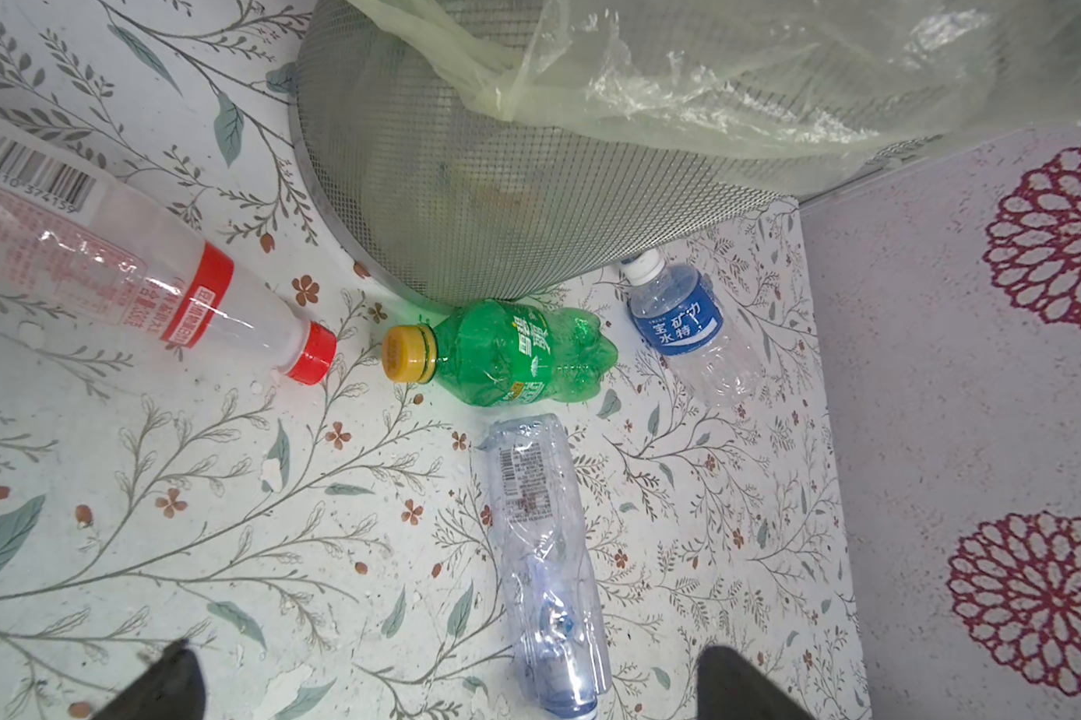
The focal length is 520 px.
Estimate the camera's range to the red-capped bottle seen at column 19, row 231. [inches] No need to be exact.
7 inches
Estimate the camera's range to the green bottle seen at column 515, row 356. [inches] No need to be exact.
12 inches
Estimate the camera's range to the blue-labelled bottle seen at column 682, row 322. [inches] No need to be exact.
17 inches
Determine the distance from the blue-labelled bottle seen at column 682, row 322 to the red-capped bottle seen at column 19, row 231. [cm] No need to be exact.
42 centimeters
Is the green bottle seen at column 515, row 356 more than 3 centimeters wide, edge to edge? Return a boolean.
true
